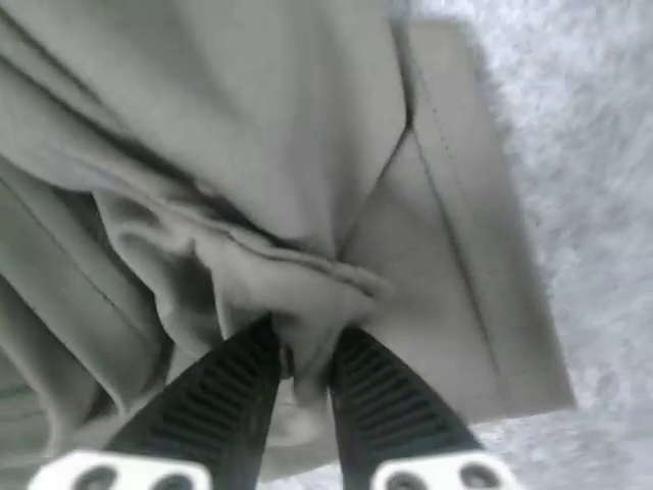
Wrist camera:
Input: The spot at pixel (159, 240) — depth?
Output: around 4.7 in
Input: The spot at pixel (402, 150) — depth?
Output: around 4.6 in
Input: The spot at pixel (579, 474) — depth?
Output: around 6.5 in
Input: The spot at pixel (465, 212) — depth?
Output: around 4.7 in
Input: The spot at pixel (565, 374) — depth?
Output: around 5.7 in
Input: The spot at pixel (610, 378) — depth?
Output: around 5.8 in
